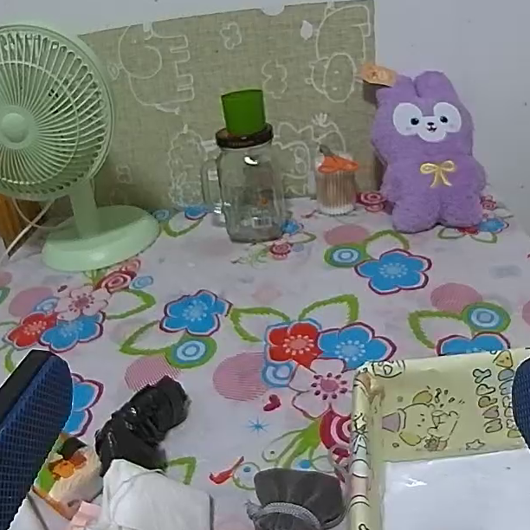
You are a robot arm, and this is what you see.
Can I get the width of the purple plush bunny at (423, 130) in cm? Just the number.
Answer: 12.1
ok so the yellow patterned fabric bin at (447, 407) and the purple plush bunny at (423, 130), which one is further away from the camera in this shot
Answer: purple plush bunny
